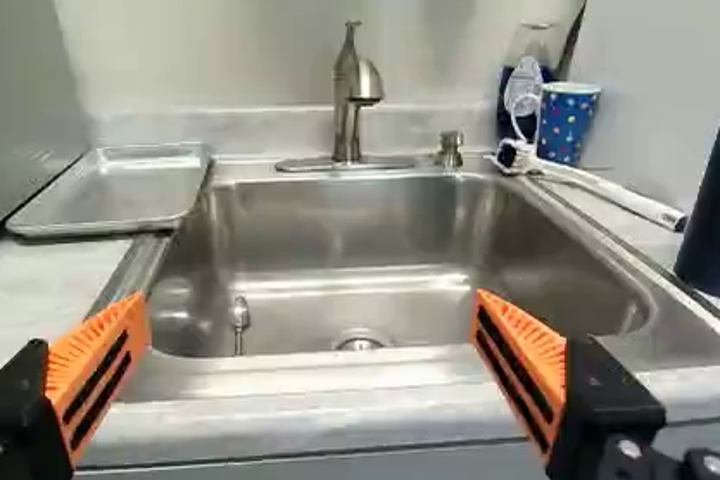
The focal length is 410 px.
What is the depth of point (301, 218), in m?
0.745
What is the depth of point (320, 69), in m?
0.796
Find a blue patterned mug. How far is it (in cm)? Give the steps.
Location: (568, 104)
Edges: (541, 157), (561, 81)
Span in pixels = sqrt((561 - 541)**2 + (157 - 81)**2) = 79 px
Actual span ~ 13.0 cm
Depth = focal length * actual span / span in pixels = 410 * 13.0 / 79 = 67.5 cm
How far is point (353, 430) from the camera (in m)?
0.316
